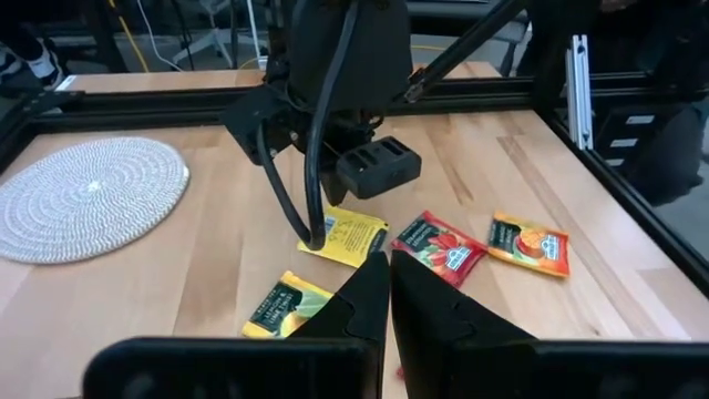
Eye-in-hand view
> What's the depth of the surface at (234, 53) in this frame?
2384 millimetres
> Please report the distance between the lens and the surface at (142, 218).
368 millimetres
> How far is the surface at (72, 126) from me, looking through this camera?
476 millimetres
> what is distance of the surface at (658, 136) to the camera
597 millimetres
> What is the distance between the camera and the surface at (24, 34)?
1920 millimetres
